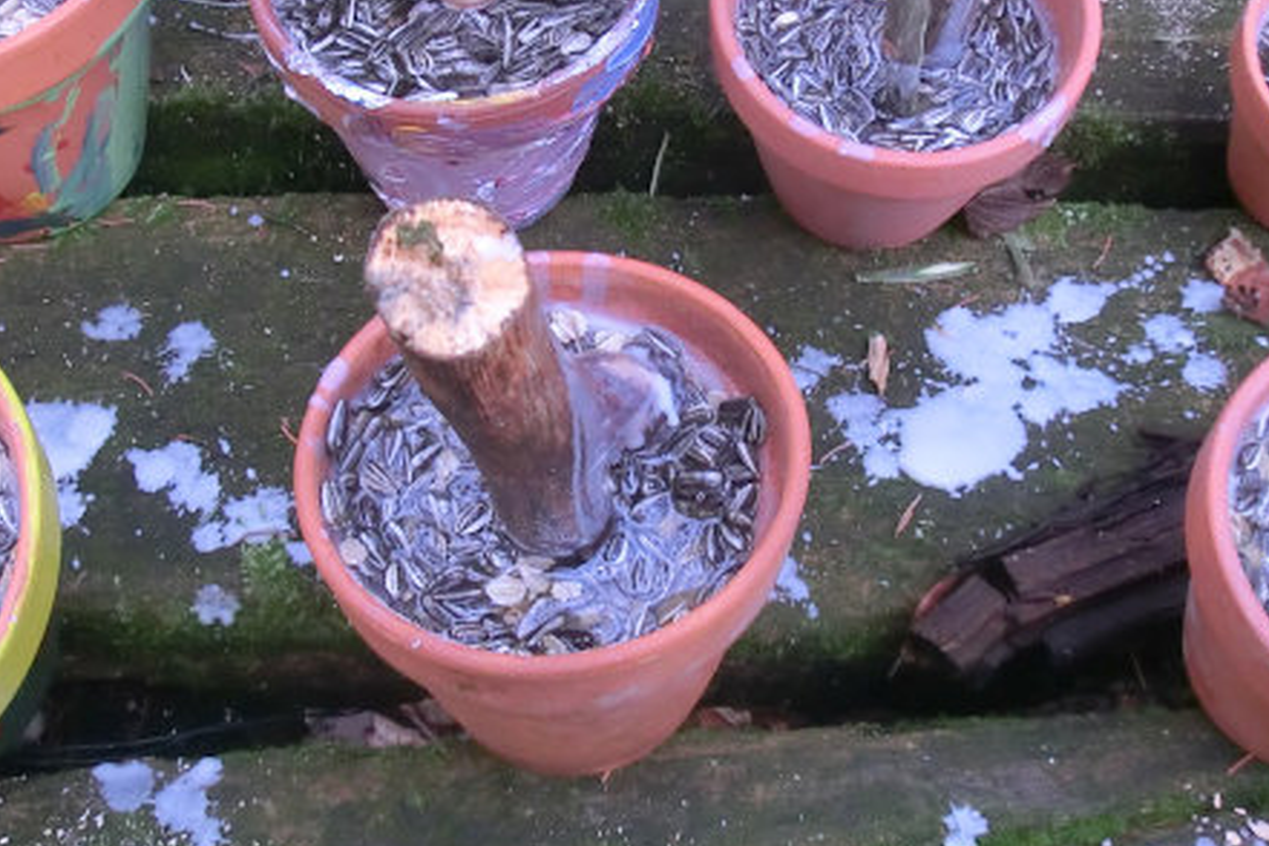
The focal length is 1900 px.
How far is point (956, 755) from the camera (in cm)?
42.8
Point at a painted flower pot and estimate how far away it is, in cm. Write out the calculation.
Position in the image: (617, 674)
Edges: (484, 743), (715, 294)
Size in the image = sqrt((715 - 484)^2 + (743 - 294)^2) = 505 px
Actual size ≈ 10.4 cm
Distance = focal length * actual size / size in the image = 1900 * 10.4 / 505 = 39.1 cm
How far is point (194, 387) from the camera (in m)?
0.47
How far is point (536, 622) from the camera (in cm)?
40.1
